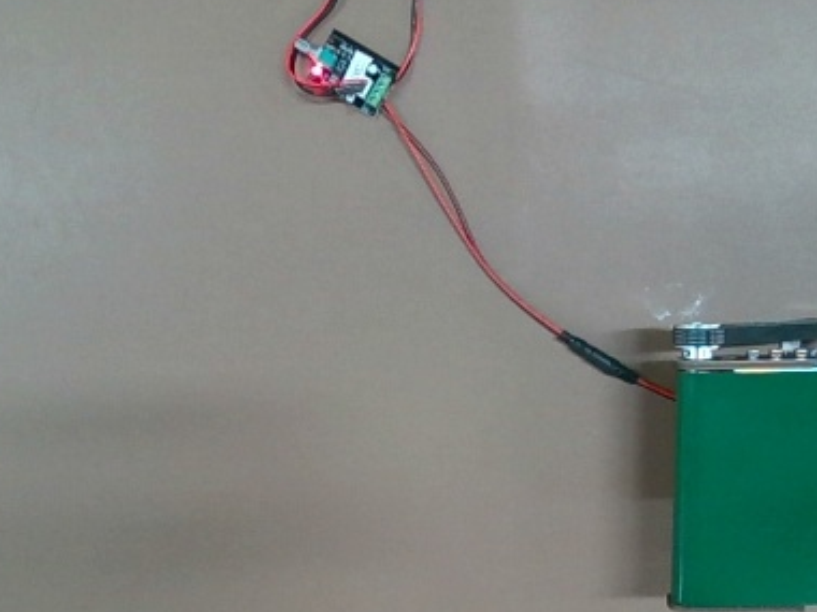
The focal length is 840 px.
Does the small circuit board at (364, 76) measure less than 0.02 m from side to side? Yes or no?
no

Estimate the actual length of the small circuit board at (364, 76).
0.050 m

